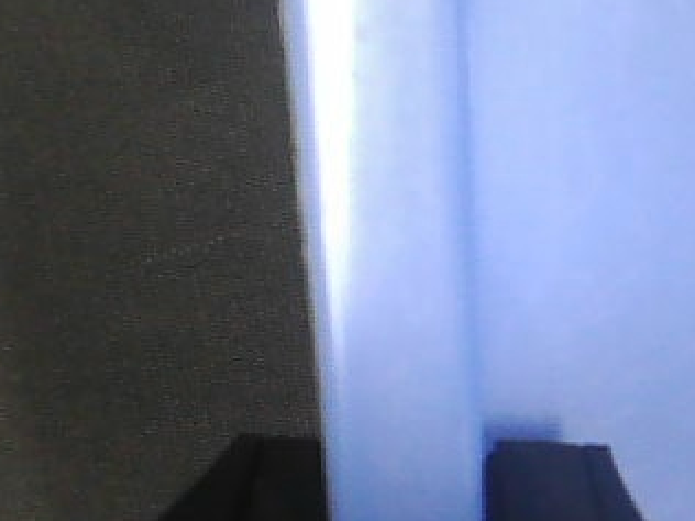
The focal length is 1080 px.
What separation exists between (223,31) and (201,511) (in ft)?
0.714

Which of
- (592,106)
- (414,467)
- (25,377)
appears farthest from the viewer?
(25,377)

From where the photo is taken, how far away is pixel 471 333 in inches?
3.94

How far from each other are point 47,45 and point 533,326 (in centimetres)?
19.7

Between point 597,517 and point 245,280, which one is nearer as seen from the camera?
point 597,517

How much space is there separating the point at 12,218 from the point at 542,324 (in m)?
0.190

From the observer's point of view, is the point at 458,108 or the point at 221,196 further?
the point at 221,196

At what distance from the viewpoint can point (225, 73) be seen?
0.294 m

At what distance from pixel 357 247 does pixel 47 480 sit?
242 millimetres

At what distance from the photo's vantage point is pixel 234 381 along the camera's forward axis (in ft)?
0.969

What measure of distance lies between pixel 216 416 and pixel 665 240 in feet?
0.606

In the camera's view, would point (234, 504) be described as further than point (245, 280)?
No

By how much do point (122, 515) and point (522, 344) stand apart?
0.192m

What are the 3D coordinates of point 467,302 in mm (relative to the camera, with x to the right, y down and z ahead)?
(11, 4, 95)

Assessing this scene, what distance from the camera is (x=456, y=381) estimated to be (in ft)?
0.310

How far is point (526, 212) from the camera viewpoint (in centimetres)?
14.2

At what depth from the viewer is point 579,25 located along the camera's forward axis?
0.138m

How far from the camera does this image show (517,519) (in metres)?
0.094

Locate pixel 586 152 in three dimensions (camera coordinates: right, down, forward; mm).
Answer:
(31, -14, 140)

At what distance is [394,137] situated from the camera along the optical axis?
0.092 meters

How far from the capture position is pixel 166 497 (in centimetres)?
30.7

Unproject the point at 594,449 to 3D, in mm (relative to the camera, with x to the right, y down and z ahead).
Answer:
(25, 19, 109)

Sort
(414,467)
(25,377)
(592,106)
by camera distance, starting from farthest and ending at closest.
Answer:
(25,377) > (592,106) > (414,467)
